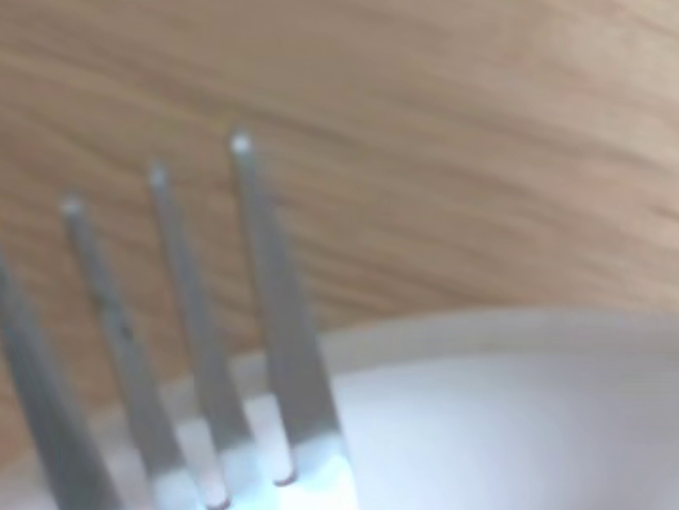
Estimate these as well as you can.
**Question:** Checking: how far is the surface at <480, 297> from my camera right now?
**Answer:** Looks like 210 millimetres.

**Question:** need distance the surface at <592, 301> to the surface at <651, 263>
**Answer:** ~13 millimetres

**Question:** What's the z-distance of the surface at <651, 263> from the camera?
**Answer:** 214 millimetres.

**Question:** Depth reading at the surface at <436, 305>?
**Answer:** Estimated at 208 millimetres.

